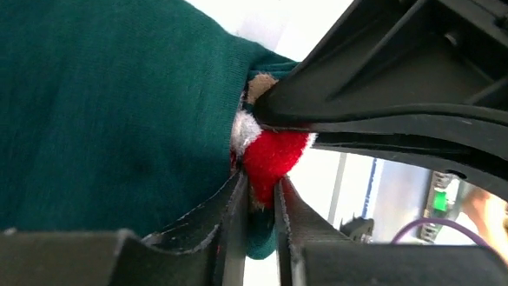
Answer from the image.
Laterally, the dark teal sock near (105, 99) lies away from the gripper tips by 0.043 meters left.
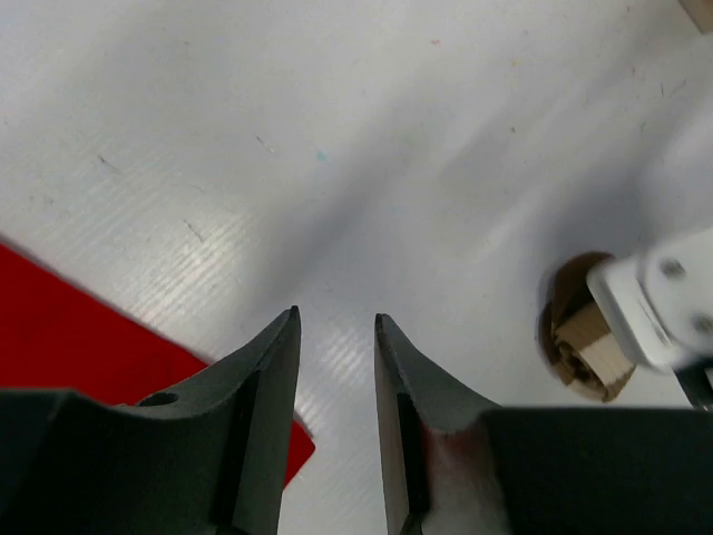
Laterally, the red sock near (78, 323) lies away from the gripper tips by 0.147 meters left.
